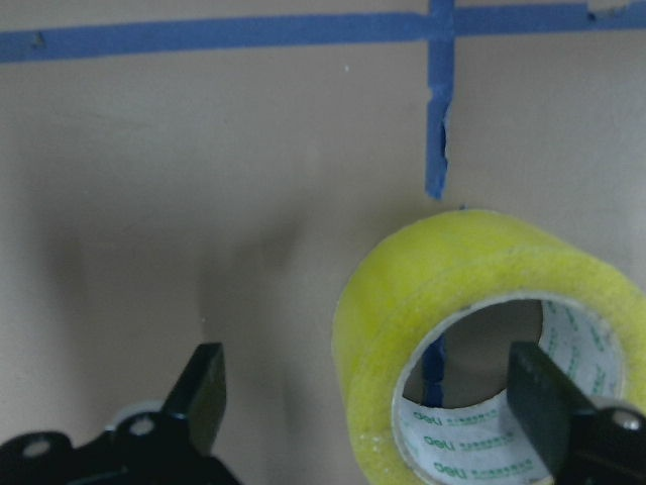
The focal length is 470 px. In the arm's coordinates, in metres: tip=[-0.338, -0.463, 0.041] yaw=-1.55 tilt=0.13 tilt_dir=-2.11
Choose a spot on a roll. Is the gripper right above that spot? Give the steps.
Roll: at (451, 265)
Spot straight below the gripper: (365, 355)
Offset right in the picture ≈ 0.029 m
Offset up in the picture ≈ 0.030 m
Picture right, in the arm's axes = (cos(yaw), sin(yaw)) = (cos(-1.55), sin(-1.55)) = (0.021, -1.000)
Picture up, in the arm's axes = (-sin(yaw), cos(yaw)) = (1.000, 0.021)
Move = offset right × picture right + offset up × picture up = 0.029 × (0.021, -1.000) + 0.030 × (1.000, 0.021) = (0.031, -0.028) m
Target = tip + move = (-0.338, -0.463) + (0.031, -0.028) = (-0.307, -0.491) m
Distance to move = √(0.031² + (-0.028)²) = 0.042 m
Lined up (within 0.02 m)? 0.042 ≥ 0.02, so no
